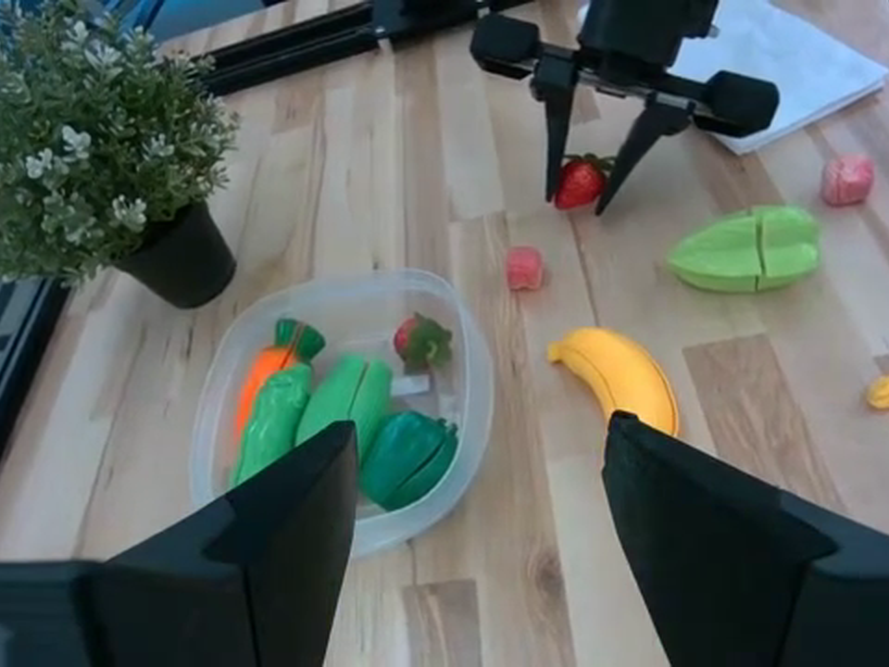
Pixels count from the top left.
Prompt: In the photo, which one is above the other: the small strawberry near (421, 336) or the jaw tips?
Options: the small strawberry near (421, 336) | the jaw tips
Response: the small strawberry near (421, 336)

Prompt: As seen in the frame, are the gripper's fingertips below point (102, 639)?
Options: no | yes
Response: no

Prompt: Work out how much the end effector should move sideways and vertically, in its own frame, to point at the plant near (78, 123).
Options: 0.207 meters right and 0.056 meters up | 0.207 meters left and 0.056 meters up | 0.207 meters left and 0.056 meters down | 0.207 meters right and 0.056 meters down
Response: 0.207 meters left and 0.056 meters up

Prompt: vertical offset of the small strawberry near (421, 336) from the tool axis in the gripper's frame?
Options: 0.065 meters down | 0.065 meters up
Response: 0.065 meters down

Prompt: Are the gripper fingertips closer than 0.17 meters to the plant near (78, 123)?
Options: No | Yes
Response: No

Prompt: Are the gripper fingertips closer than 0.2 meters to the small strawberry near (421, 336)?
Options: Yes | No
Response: No

